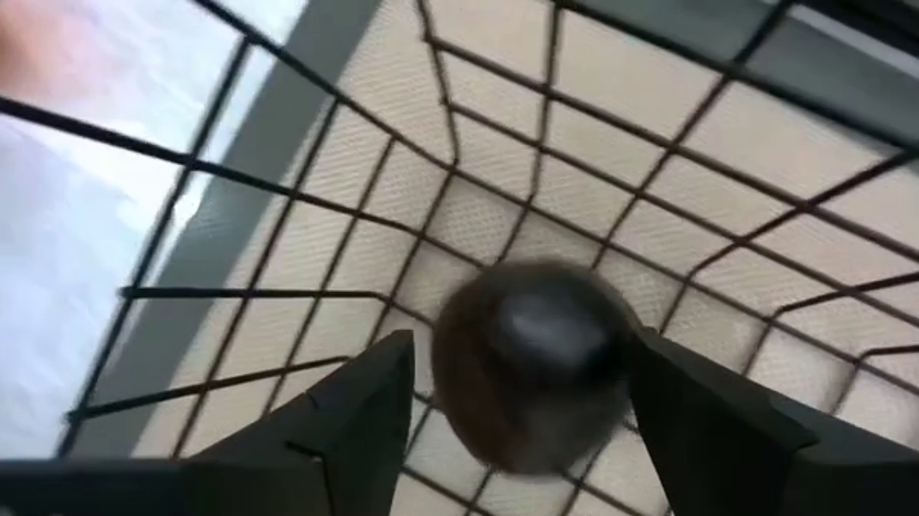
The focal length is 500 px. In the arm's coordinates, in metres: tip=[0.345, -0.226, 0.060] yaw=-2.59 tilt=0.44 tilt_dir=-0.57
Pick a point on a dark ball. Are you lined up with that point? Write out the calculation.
Dark ball: at (535, 382)
Going straight down, the gripper lands at: (534, 356)
Gap right in the image ≈ 0.000 m
Gap up in the image ≈ -0.005 m
Image right, in the arm's axes = (cos(yaw), sin(yaw)) = (cos(-2.59), sin(-2.59)) = (-0.852, -0.524)
Image up, in the arm's axes = (-sin(yaw), cos(yaw)) = (0.524, -0.852)
Move = gap right × image right + gap up × image up = 0.000 × (-0.852, -0.524) + (-0.005) × (0.524, -0.852) = (-0.003, 0.004) m
New position = tip + move = (0.345, -0.226) + (-0.003, 0.004) = (0.342, -0.222) m
Distance to move = √((-0.003)² + 0.004²) = 0.005 m
Lined up (within 0.02 m)? 0.005 < 0.02, so yes
